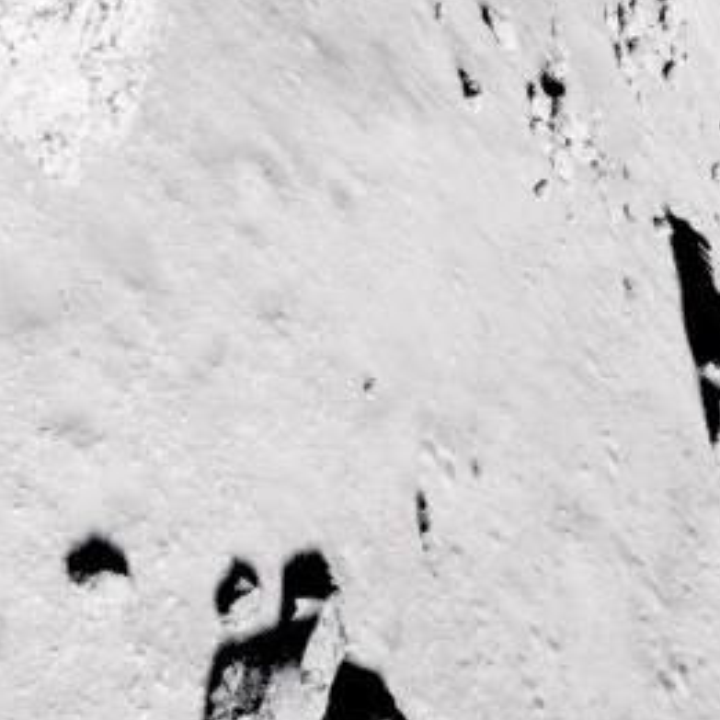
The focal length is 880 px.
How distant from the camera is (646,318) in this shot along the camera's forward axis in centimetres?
2392

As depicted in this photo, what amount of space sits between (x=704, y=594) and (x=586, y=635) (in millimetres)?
6177

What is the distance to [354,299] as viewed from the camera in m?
13.2

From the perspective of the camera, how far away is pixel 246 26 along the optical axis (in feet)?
42.2

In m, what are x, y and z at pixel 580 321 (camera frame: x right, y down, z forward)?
(4.46, -0.96, 20.27)

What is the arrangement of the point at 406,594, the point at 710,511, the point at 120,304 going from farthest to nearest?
1. the point at 710,511
2. the point at 406,594
3. the point at 120,304

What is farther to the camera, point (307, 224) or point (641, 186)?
point (641, 186)

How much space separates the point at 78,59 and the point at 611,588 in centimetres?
1345

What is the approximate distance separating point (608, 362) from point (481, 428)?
6.63 metres

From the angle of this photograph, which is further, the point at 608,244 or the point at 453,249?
the point at 608,244

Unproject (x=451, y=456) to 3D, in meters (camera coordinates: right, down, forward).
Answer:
(1.22, 1.36, 14.15)

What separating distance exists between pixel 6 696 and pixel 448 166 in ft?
41.4

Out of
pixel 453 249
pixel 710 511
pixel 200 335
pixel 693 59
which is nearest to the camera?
pixel 200 335

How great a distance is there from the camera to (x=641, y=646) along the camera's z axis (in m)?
17.7

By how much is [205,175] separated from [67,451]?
4.46 m

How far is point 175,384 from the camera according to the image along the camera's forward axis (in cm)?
968

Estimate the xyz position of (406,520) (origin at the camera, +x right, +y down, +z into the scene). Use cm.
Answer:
(50, 208, 1272)

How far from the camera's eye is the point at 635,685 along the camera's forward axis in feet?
55.8

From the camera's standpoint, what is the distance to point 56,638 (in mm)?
7667

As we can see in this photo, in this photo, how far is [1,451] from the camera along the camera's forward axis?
7608mm

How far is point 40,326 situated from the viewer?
8.29 metres

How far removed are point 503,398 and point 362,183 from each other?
4.50m

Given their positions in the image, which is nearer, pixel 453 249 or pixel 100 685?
pixel 100 685
